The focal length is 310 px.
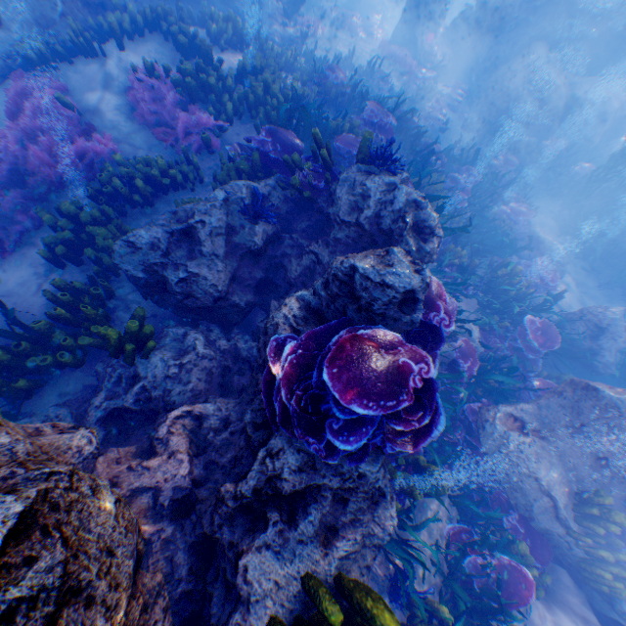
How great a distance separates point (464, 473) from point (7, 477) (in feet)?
24.6

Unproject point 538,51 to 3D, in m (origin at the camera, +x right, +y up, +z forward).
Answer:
(10.05, 11.66, 13.95)

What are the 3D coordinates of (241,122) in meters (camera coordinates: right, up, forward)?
(-1.68, 4.44, 7.31)

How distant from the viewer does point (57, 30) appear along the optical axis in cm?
716

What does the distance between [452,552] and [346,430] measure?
423cm

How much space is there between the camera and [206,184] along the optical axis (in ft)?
21.7

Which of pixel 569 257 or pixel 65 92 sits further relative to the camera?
pixel 569 257

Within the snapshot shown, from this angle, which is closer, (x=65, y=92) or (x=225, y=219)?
(x=225, y=219)

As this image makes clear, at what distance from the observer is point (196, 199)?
19.5ft

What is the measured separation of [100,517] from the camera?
5.01 feet

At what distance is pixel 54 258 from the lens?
17.7 ft

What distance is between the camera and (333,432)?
2.67m

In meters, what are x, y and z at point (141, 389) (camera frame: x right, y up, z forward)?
(-2.23, -1.00, 4.06)

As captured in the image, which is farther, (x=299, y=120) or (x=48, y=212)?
(x=299, y=120)

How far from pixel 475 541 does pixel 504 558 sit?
495 mm

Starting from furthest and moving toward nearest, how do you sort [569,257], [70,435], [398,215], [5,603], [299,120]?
[569,257] > [299,120] > [398,215] > [70,435] > [5,603]

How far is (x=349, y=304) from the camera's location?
3588 mm

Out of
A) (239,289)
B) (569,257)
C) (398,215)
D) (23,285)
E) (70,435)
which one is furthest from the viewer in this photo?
(569,257)

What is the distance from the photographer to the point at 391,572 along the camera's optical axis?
4.35 meters

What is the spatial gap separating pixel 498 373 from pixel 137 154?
30.6ft

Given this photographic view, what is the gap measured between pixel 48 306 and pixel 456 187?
10.5 meters

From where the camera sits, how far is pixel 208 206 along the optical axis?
14.6 ft

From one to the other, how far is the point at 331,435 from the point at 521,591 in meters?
5.02
